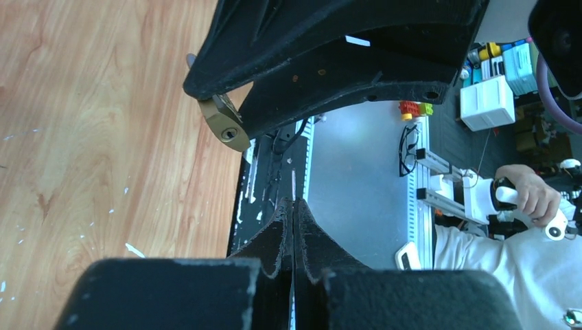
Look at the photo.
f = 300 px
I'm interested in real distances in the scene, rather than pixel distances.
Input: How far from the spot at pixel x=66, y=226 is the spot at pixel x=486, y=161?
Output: My estimate is 418.4 centimeters.
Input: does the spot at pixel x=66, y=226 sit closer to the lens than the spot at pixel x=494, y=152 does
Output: Yes.
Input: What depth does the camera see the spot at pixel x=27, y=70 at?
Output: Maybe 28.9 centimeters.
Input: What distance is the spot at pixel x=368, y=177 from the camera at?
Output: Close to 64.2 centimeters.
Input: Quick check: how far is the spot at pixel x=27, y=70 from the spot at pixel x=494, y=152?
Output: About 453.5 centimeters apart.
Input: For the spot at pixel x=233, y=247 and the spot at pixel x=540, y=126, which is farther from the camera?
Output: That's the spot at pixel x=540, y=126.
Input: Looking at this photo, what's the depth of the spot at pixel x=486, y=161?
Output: Approximately 360.4 centimeters.
